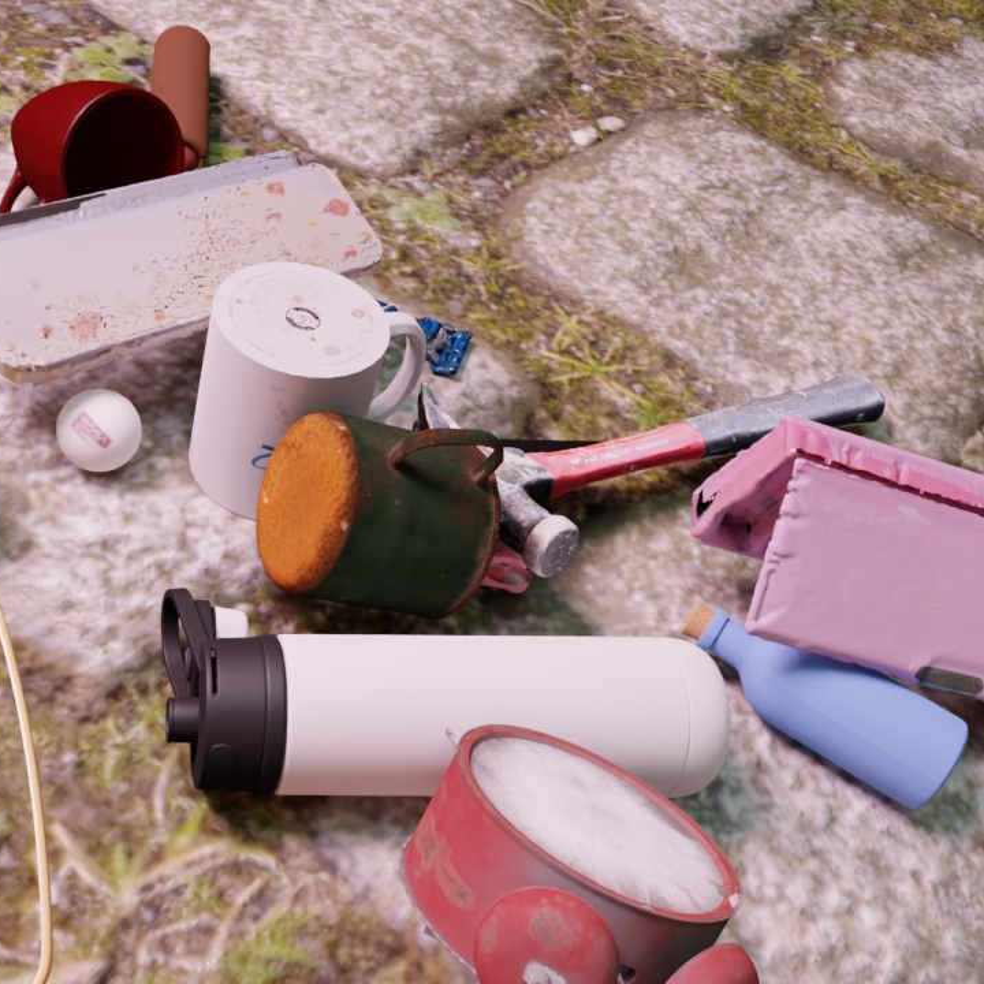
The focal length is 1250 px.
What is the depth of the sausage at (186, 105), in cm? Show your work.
Edge pixels: (185, 25), (185, 169)
Actual size across the view ~ 9.5 cm
Size in the image = 169 - 25 = 144 px
Distance = focal length * actual size / size in the image = 1250 * 9.5 / 144 = 82.5 cm
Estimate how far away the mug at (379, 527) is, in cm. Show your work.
Edge pixels: (256, 515), (499, 515)
Actual size across the view ~ 10.7 cm
Size in the image = 499 - 256 = 243 px
Distance = focal length * actual size / size in the image = 1250 * 10.7 / 243 = 55.0 cm
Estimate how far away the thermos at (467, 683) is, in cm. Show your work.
Edge pixels: (169, 686), (729, 744)
Actual size across the view ~ 23.9 cm
Size in the image = sqrt((729 - 169)**2 + (744 - 686)**2) = 563 px
Distance = focal length * actual size / size in the image = 1250 * 23.9 / 563 = 53.1 cm
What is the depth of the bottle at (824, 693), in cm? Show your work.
Edge pixels: (689, 615), (950, 772)
Actual size across the view ~ 14.3 cm
Size in the image = sqrt((950 - 689)**2 + (772 - 615)**2) = 305 px
Distance = focal length * actual size / size in the image = 1250 * 14.3 / 305 = 58.6 cm
